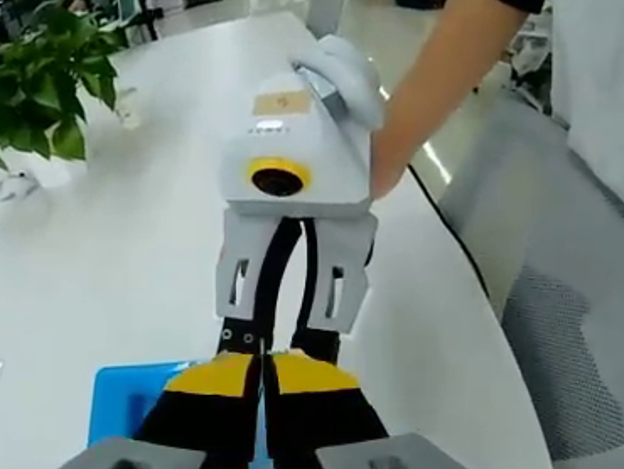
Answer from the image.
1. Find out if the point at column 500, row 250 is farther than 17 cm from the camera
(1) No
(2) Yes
2
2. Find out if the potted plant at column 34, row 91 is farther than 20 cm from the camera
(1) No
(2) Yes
2
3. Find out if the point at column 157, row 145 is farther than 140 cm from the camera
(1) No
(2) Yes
1
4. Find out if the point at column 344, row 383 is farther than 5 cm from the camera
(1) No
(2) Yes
2
